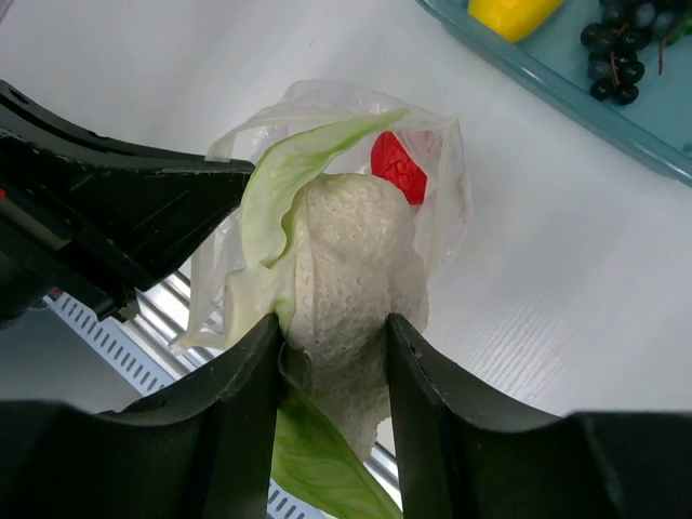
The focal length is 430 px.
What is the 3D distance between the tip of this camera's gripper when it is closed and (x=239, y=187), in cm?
11.2

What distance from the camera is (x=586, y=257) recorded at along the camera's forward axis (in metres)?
0.373

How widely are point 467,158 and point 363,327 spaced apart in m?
0.306

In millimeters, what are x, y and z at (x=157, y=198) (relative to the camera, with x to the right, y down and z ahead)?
(-91, -31, 203)

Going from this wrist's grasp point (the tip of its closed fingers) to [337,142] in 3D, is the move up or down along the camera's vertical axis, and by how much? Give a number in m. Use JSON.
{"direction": "up", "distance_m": 0.062}

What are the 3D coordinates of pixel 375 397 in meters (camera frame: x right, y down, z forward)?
(0.010, 0.046, 0.144)

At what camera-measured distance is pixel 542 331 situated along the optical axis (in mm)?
379

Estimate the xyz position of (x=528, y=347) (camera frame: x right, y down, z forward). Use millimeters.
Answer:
(165, 76, 382)

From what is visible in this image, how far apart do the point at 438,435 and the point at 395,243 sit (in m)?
0.087

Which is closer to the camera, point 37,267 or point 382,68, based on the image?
point 37,267

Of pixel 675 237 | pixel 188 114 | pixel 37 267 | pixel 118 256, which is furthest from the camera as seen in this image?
pixel 188 114

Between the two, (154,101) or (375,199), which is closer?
(375,199)

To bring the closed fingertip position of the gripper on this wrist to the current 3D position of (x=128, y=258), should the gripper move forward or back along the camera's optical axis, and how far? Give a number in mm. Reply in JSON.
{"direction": "forward", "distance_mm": 49}

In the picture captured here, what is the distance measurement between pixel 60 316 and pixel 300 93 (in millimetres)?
369

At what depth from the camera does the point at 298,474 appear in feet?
0.446

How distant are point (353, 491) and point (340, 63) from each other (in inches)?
15.53

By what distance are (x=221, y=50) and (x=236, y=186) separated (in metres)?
0.297

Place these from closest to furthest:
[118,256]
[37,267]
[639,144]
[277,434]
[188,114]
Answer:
[277,434], [37,267], [118,256], [639,144], [188,114]

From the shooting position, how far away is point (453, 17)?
32.1 cm

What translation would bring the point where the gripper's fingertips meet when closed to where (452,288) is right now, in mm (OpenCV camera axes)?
(103, 3, 247)

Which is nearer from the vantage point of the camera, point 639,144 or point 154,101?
point 639,144

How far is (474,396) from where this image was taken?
0.260ft

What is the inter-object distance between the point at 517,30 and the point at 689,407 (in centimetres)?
34.8

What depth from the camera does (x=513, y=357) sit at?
1.260 feet

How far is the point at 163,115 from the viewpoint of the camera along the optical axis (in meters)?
0.459

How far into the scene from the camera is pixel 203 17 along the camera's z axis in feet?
1.478

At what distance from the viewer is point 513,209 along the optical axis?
15.19 inches
